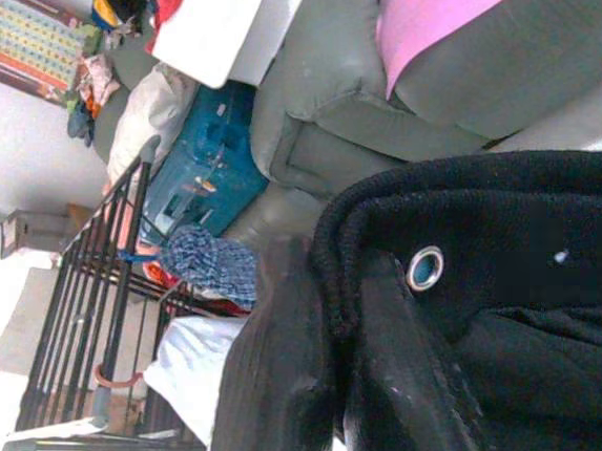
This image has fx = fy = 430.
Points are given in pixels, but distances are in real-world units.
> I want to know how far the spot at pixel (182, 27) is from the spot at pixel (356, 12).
about 41.2 centimetres
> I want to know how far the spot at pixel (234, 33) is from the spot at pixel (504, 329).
about 105.7 centimetres
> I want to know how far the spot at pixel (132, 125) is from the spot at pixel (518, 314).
about 128.3 centimetres
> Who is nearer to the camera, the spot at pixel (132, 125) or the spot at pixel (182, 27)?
the spot at pixel (182, 27)
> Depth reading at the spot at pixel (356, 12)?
about 96.4 centimetres
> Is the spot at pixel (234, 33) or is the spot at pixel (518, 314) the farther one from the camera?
the spot at pixel (234, 33)
